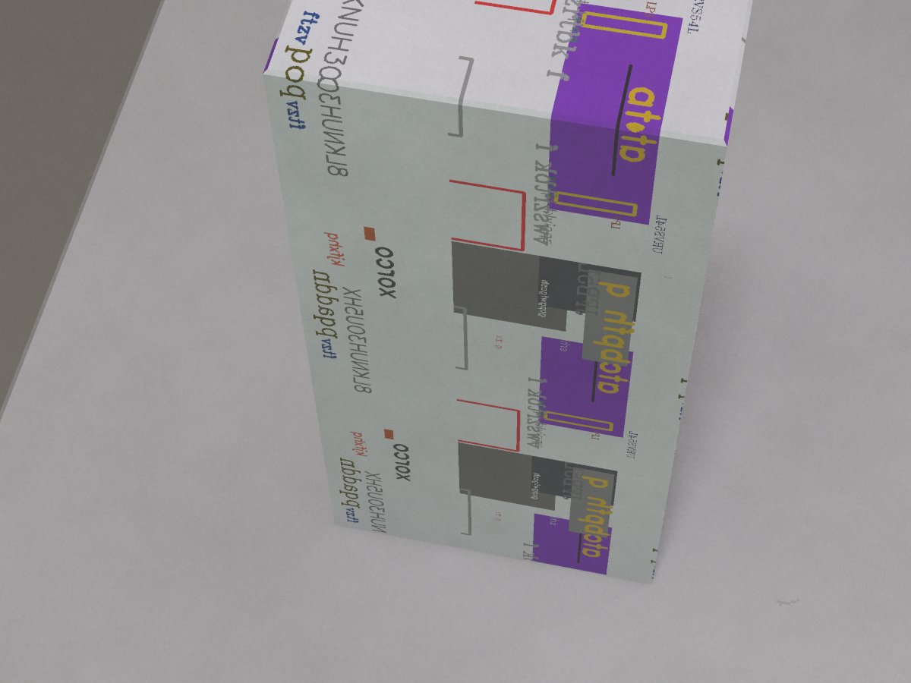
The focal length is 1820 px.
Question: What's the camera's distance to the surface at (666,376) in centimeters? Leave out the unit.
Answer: 37.8

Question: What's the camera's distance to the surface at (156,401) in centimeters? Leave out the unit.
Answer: 49.2

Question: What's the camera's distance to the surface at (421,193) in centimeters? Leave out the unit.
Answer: 34.3

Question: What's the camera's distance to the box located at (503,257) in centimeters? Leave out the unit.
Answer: 35.5

